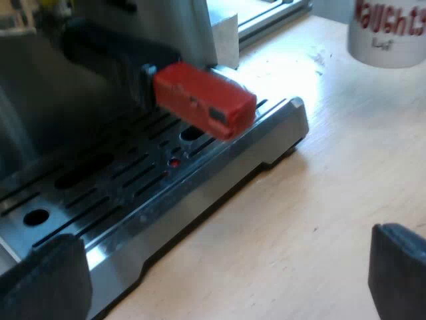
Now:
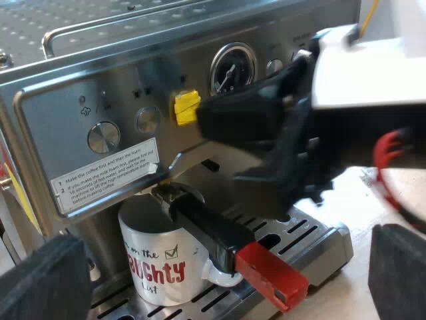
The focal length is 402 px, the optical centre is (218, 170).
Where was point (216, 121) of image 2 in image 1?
out of view
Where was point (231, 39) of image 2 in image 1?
out of view
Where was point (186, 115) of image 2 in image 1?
out of view
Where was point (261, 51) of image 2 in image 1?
out of view
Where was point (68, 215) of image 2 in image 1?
out of view
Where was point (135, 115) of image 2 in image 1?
out of view
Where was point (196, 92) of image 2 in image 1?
out of view
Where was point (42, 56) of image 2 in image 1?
out of view
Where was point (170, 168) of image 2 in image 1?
out of view
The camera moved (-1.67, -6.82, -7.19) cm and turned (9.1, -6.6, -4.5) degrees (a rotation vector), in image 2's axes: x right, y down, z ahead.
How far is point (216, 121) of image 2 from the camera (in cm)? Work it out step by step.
Match in image 1: out of view, so can't triangulate
Depth ≈ 24.5 cm
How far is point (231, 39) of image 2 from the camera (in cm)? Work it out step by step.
Match in image 1: out of view, so can't triangulate
Depth ≈ 27.7 cm
